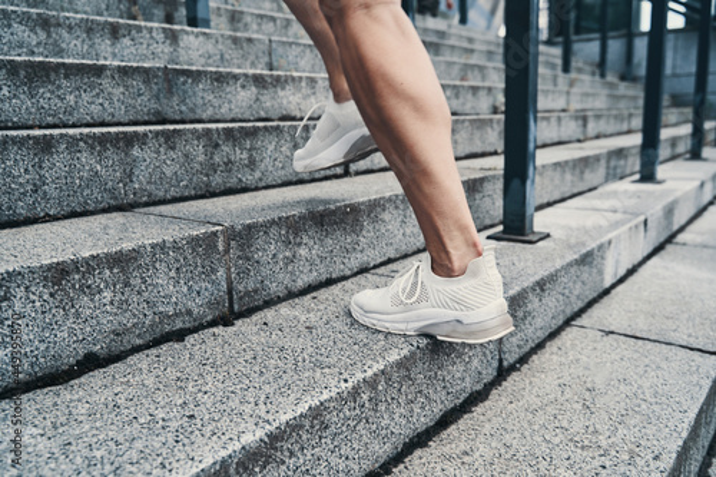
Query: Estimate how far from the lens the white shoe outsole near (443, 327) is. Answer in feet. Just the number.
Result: 4.4
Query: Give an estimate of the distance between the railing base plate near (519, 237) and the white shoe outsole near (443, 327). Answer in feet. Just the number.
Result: 2.2
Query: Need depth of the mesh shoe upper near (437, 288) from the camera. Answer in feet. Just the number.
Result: 4.4
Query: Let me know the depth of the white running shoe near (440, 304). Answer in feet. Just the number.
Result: 4.4
